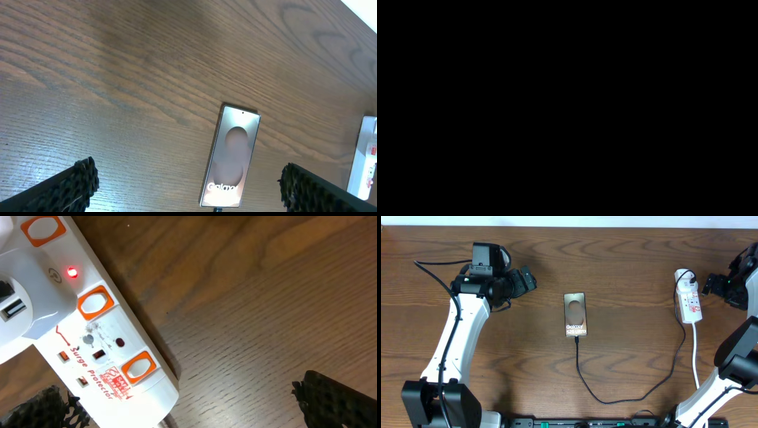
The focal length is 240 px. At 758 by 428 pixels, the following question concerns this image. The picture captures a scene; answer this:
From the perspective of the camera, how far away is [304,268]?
172mm

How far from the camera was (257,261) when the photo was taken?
0.168 m

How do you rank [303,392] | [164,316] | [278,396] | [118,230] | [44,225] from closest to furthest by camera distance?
1. [303,392]
2. [44,225]
3. [118,230]
4. [164,316]
5. [278,396]

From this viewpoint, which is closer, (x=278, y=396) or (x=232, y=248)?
(x=232, y=248)

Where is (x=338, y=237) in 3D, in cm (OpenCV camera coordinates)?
(10.3, -5.9, 16.7)

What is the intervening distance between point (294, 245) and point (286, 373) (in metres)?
0.100

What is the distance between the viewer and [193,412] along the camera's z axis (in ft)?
0.663

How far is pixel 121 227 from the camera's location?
0.509 ft

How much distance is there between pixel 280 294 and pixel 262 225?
0.051 meters

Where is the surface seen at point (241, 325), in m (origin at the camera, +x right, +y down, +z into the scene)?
(0.040, 0.003, 0.181)

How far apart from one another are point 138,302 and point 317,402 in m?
0.126

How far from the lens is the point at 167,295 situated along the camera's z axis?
0.561 feet

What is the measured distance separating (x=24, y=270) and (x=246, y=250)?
0.135 meters

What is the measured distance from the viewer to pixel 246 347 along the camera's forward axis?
0.187m

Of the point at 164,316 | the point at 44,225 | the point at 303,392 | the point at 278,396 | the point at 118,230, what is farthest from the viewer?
the point at 278,396

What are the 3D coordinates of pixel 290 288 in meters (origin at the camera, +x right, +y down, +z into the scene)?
(0.074, -0.024, 0.175)

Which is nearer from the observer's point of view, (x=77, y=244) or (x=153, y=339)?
(x=77, y=244)

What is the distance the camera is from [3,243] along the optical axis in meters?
0.127

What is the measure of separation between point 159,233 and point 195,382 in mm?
118

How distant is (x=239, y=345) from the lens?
186mm

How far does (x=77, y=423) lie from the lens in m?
0.198

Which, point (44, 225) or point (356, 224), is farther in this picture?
point (356, 224)
